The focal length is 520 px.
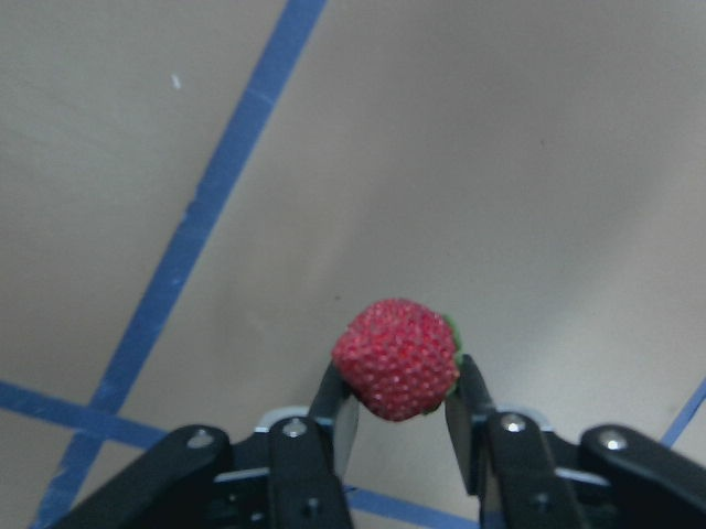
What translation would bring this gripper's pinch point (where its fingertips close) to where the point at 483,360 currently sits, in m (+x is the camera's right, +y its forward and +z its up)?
(0.036, 0.041, 0.001)

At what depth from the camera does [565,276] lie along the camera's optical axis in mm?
196

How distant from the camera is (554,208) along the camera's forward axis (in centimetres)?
18.6

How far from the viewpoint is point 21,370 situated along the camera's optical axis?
161 mm

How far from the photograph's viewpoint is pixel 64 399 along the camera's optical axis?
16.7cm

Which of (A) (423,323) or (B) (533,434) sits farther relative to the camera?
(A) (423,323)

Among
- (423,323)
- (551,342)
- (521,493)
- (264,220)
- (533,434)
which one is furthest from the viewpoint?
(551,342)

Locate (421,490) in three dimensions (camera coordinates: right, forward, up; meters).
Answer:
(0.025, 0.215, -0.095)

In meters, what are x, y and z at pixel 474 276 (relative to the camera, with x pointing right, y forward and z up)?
(0.041, 0.187, -0.005)

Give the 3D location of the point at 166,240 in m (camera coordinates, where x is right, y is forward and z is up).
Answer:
(-0.060, 0.159, 0.007)

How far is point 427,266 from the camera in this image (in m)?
0.181

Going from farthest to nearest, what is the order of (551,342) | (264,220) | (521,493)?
1. (551,342)
2. (264,220)
3. (521,493)

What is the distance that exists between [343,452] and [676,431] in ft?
0.618

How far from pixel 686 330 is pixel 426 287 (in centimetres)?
12.4

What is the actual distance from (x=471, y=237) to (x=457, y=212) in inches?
0.45

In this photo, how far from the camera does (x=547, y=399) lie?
215 mm

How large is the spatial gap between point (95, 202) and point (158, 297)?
0.034 metres

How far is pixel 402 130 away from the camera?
0.162 meters

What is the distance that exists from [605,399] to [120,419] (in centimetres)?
19.2

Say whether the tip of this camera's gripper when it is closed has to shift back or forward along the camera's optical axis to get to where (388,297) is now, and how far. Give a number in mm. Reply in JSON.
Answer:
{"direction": "forward", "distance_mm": 22}

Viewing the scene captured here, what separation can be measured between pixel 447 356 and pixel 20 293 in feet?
0.416

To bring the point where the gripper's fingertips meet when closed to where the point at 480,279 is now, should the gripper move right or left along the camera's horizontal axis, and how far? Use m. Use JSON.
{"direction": "right", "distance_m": 0.032}

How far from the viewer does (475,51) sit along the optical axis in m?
0.160

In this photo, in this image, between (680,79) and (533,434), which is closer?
(533,434)

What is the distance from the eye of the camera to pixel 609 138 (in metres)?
0.181

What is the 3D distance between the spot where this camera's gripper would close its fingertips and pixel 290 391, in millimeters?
46

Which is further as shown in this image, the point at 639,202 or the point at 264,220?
the point at 639,202
